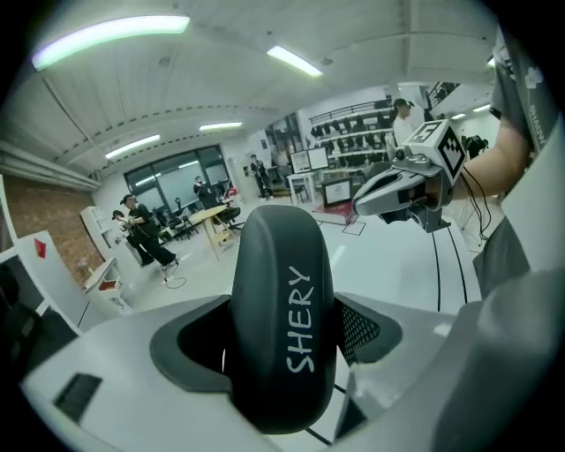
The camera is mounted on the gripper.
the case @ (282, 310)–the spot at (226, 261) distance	2.07 meters
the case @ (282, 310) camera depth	0.07 meters
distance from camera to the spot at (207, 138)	3.95 meters
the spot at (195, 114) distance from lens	2.15 meters
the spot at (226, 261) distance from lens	1.90 meters
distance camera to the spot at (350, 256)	0.36 meters
